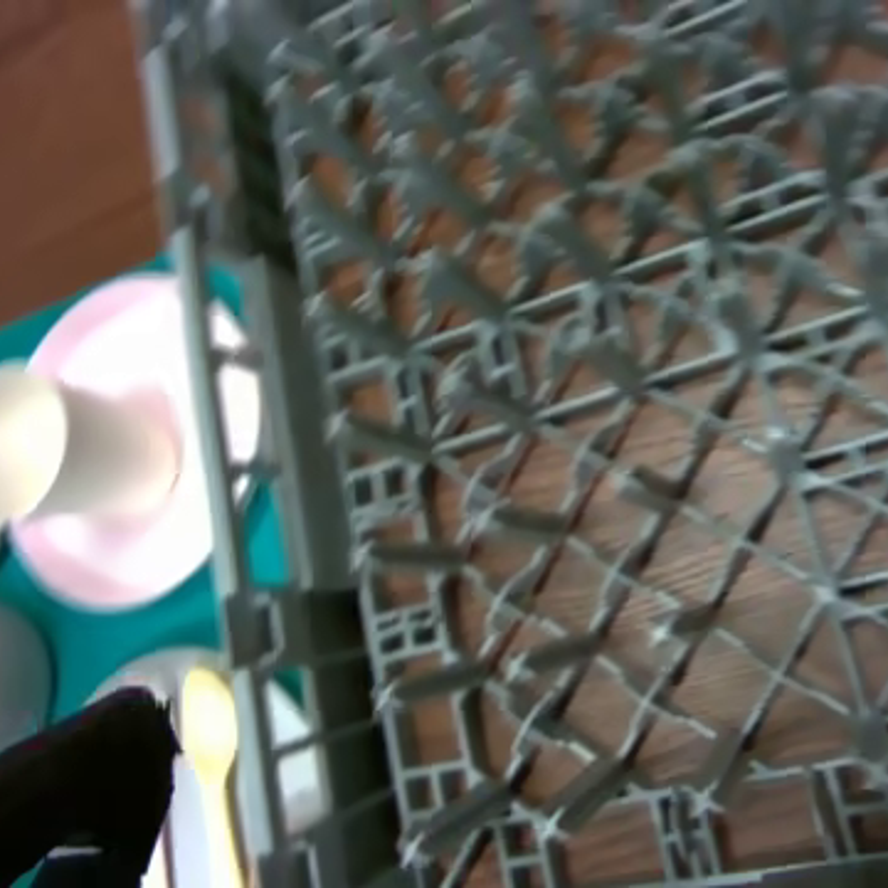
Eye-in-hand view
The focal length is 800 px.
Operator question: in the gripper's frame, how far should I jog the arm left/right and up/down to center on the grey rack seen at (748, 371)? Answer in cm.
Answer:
Shift 8.6 centimeters right and 4.4 centimeters down.
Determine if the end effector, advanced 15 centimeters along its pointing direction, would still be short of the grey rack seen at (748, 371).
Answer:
yes
